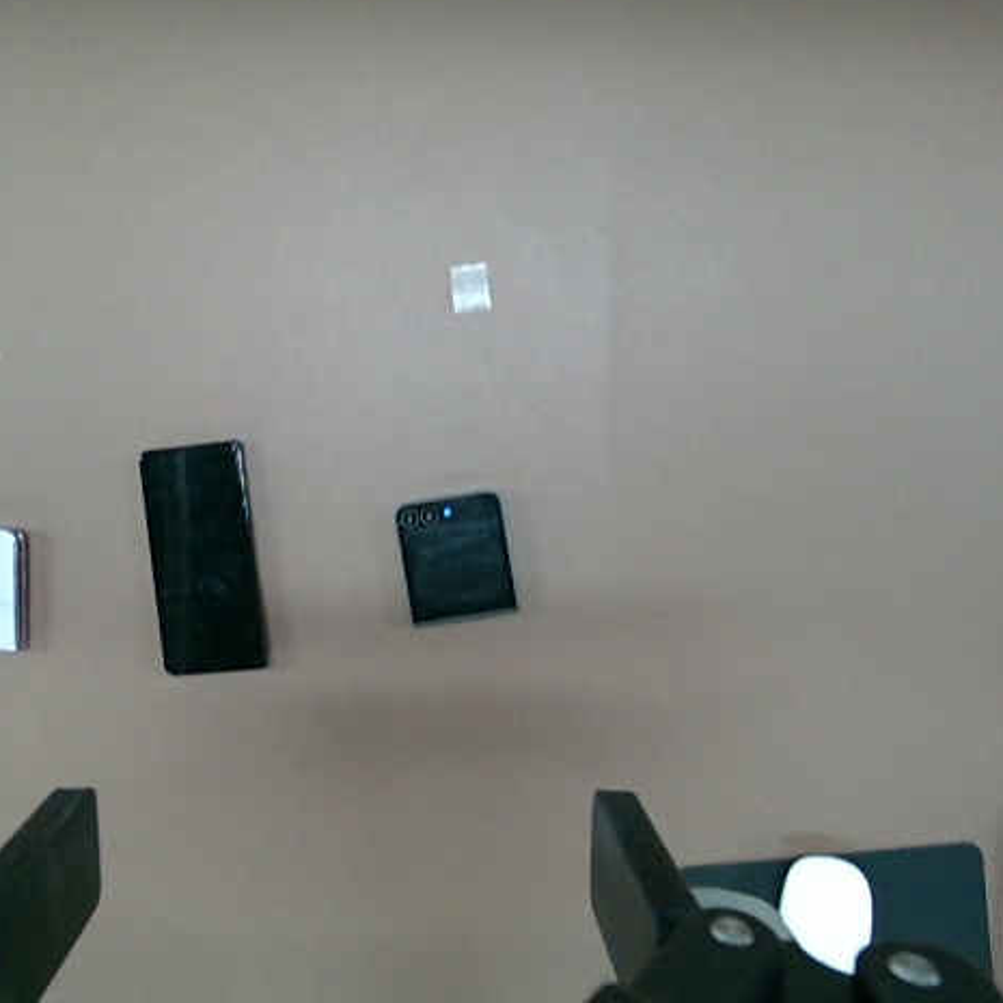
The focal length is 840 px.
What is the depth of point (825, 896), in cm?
54.9
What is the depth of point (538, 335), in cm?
54.4
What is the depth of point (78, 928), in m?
0.140
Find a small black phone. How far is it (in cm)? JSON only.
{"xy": [199, 518], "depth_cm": 56.7}
